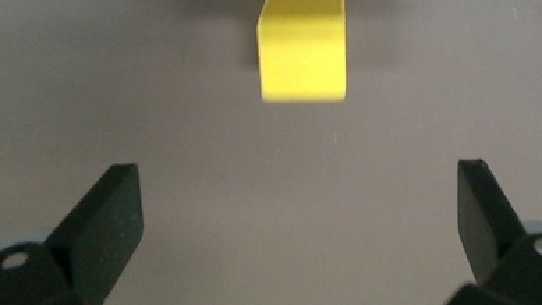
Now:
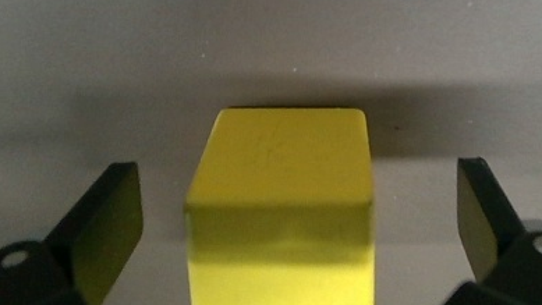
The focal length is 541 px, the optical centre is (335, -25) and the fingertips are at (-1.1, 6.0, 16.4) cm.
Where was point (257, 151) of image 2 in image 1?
[289, 12]
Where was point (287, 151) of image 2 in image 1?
[305, 14]
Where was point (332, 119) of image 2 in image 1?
out of view
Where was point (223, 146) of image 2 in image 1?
[271, 10]
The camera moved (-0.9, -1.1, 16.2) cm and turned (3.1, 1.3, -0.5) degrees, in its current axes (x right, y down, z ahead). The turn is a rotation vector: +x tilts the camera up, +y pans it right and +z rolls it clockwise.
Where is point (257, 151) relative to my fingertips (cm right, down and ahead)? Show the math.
Match in image 1: (289, 12)
Lens distortion: small
Without the rotation = (289, 12) rotated by (-3.1, -1.3, 0.5) degrees = (276, 41)
Shift in y = 41 - 151 = -110 px
Pixels from centre = 41 - (-25) = 66 px
Depth = (focal length · move down - pixels from centre · move ahead) / shift = (541 · (-1.1) - 66 · 16.2) / (-110) = (-595.1 - 1069.2) / (-110) = -1664.3 / (-110) = 15.1 cm
Right of the camera = (x - centre x) · depth / focal length = (257 - 335) · 15.1 / 541 = -2.2 cm
Down from the camera = (y - centre y) · depth / focal length = (151 - (-25)) · 15.1 / 541 = 4.9 cm
Offset = (right, down, depth) - fingertips = (-2.2, 4.9, 15.1) - (-1.1, 6.0, 16.4) = (-1.1, -1.1, -1.3) cm
Between the fingers? maybe
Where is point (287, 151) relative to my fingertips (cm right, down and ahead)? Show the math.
Match in image 1: (305, 14)
Lens distortion: small
Without the rotation = (305, 14) rotated by (-3.1, -1.3, 0.5) degrees = (292, 43)
Shift in y = 43 - 151 = -108 px
Pixels from centre = 43 - (-25) = 68 px
Depth = (focal length · move down - pixels from centre · move ahead) / shift = (541 · (-1.1) - 68 · 16.2) / (-108) = (-595.1 - 1101.6) / (-108) = -1696.7 / (-108) = 15.7 cm
Right of the camera = (x - centre x) · depth / focal length = (287 - 335) · 15.7 / 541 = -1.4 cm
Down from the camera = (y - centre y) · depth / focal length = (151 - (-25)) · 15.7 / 541 = 5.1 cm
Offset = (right, down, depth) - fingertips = (-1.4, 5.1, 15.7) - (-1.1, 6.0, 16.4) = (-0.3, -0.9, -0.7) cm
Between the fingers? yes
